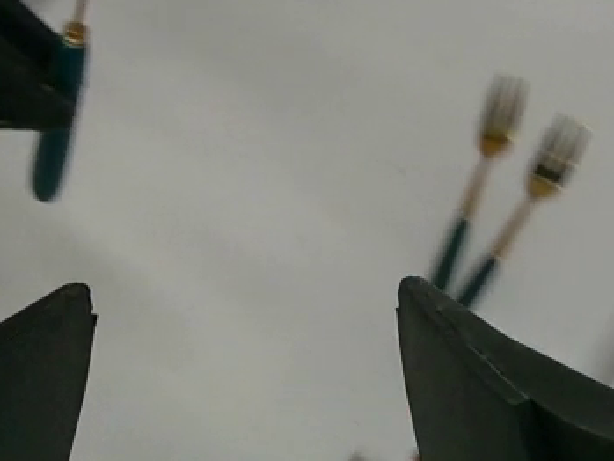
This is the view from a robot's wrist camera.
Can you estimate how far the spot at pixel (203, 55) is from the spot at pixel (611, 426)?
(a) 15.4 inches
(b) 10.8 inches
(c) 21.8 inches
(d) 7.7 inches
(c) 21.8 inches
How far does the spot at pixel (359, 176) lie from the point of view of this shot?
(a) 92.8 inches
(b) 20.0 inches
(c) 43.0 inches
(b) 20.0 inches
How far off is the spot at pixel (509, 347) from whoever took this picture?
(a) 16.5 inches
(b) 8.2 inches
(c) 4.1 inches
(c) 4.1 inches
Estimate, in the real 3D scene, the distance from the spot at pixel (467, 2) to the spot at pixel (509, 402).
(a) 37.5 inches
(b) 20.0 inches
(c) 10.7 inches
(b) 20.0 inches
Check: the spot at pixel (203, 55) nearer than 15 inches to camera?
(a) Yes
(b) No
(b) No
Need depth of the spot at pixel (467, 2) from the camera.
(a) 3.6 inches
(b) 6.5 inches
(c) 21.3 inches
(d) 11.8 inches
(c) 21.3 inches
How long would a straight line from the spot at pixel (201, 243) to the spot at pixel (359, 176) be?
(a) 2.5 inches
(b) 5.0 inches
(b) 5.0 inches
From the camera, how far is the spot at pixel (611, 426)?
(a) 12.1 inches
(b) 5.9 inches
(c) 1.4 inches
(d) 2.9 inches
(d) 2.9 inches
